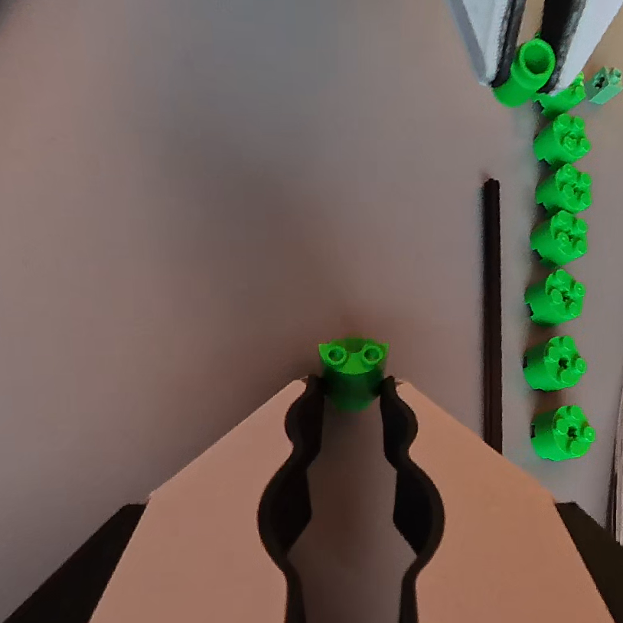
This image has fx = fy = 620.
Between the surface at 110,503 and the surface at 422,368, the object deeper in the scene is the surface at 422,368.
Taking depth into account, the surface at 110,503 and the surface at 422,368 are 3.5 inches apart.
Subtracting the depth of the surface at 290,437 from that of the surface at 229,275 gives 1.9 inches.
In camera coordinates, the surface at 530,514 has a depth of 3.4 inches.
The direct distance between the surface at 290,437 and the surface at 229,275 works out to 2.4 inches.
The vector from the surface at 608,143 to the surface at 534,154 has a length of 1.6 inches.
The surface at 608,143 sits 9.6 inches from the camera.
